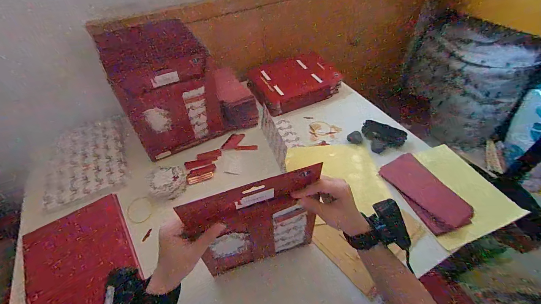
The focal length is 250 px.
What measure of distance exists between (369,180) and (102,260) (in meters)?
0.594

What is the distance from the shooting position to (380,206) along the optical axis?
0.391 meters

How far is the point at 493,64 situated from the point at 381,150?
85.8cm

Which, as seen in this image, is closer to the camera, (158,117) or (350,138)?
(158,117)

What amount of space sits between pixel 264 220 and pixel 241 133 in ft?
1.250

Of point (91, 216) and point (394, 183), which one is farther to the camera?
point (394, 183)

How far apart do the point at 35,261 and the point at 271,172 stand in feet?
1.519

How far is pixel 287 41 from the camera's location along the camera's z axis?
2.633ft

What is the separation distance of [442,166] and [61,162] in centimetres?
96.5

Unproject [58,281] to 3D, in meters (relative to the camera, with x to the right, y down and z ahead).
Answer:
(-0.358, 0.219, 0.423)

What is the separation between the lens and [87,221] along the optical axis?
50.6 centimetres

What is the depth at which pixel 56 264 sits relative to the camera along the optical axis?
0.434 meters

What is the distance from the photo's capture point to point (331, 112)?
78.1 cm

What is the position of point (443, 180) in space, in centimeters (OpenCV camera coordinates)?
(46.6, 7.5, 67.2)

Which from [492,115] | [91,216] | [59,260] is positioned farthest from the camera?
[492,115]

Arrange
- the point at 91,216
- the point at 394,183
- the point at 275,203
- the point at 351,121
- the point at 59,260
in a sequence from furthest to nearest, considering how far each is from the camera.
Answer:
1. the point at 351,121
2. the point at 394,183
3. the point at 91,216
4. the point at 59,260
5. the point at 275,203

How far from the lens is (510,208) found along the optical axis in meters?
0.549

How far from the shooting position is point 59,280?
424 millimetres

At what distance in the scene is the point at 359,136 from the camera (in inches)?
26.79

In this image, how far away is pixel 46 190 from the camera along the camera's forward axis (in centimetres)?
55.7

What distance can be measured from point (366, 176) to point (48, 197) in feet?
2.390

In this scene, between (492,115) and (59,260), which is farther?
(492,115)

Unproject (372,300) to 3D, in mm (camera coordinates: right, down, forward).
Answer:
(173, 250, 424)
